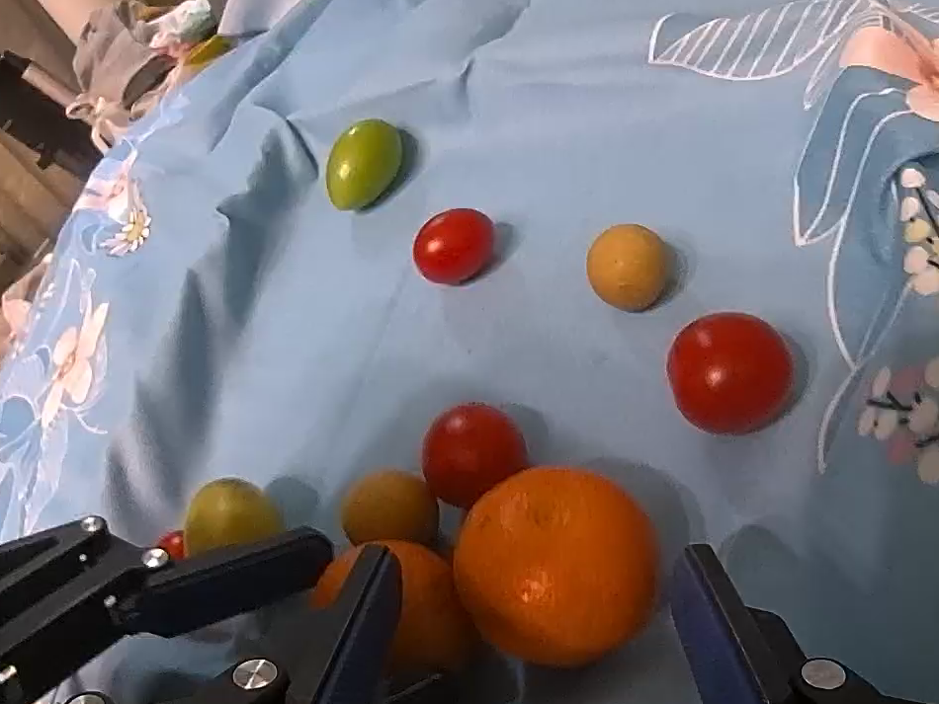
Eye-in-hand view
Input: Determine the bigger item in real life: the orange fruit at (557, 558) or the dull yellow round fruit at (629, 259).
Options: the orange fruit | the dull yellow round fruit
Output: the orange fruit
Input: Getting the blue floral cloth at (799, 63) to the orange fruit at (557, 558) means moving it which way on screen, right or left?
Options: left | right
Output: left
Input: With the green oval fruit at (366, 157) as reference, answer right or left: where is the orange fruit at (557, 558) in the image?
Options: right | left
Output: right
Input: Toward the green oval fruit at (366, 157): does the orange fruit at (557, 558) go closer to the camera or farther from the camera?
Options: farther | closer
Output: farther
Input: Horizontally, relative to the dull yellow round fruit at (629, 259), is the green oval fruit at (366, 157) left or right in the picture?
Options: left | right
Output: left
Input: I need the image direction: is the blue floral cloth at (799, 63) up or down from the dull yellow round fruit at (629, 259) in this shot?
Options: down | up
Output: up
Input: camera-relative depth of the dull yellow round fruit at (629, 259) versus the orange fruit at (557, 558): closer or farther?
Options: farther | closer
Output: farther
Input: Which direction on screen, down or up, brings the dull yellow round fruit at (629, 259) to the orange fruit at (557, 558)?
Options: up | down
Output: down
